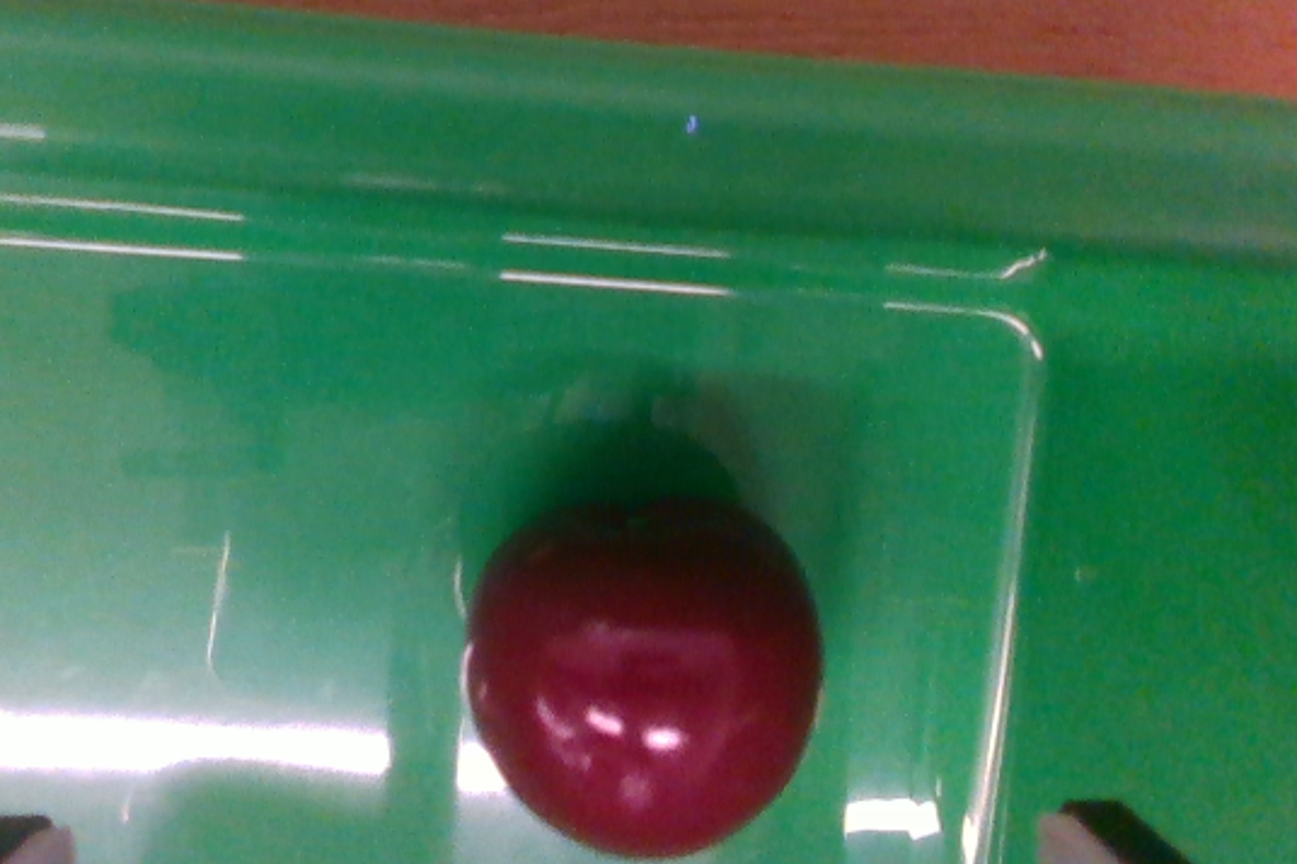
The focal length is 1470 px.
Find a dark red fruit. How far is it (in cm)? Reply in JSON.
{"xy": [644, 637], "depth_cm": 20.3}
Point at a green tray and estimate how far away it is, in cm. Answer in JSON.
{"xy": [194, 315], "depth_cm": 23.0}
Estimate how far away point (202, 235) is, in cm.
22.7
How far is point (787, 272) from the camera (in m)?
0.238
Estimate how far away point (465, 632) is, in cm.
24.3
